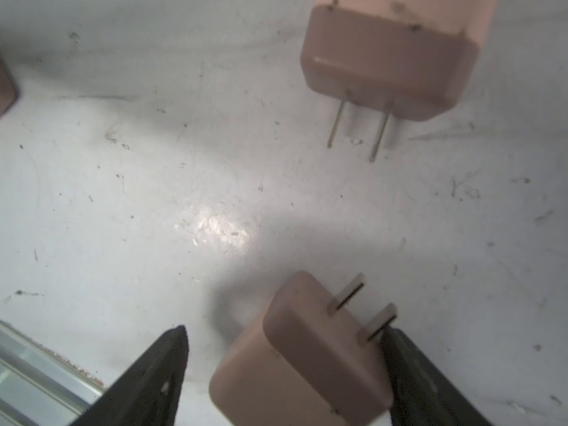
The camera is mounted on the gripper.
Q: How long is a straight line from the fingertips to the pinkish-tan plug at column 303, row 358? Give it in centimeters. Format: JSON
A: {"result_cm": 2.1}
